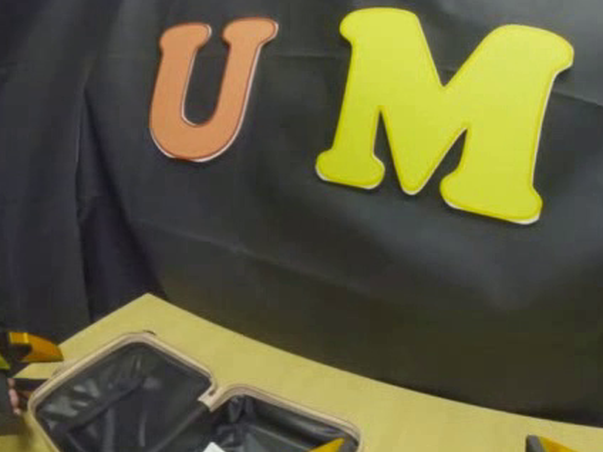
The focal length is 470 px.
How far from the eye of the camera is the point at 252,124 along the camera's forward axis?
859mm

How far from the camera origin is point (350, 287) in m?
0.80

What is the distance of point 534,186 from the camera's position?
612mm

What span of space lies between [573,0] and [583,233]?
41.8 centimetres

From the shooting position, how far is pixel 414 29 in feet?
2.24

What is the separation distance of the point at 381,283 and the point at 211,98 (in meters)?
0.53

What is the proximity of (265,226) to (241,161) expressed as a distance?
0.15m

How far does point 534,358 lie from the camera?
0.66m

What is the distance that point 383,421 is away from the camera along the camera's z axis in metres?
0.69

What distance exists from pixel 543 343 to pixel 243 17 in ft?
2.87

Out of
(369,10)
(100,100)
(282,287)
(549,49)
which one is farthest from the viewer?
(100,100)

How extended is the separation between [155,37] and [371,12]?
1.710ft

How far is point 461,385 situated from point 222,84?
78.5 centimetres

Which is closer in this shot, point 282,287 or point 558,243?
point 558,243

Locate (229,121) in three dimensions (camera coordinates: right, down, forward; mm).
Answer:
(-146, -231, 886)

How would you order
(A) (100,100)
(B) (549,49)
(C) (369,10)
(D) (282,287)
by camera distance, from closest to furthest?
1. (B) (549,49)
2. (C) (369,10)
3. (D) (282,287)
4. (A) (100,100)

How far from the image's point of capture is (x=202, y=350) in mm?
896

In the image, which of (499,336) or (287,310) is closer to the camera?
(499,336)

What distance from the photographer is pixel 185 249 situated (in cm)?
98.7

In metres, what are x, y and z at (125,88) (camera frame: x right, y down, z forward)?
(-0.437, -0.379, 1.023)

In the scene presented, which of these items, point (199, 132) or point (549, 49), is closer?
point (549, 49)

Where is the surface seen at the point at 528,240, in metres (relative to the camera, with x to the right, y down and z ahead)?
(0.326, 0.017, 0.620)

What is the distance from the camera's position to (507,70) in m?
0.61
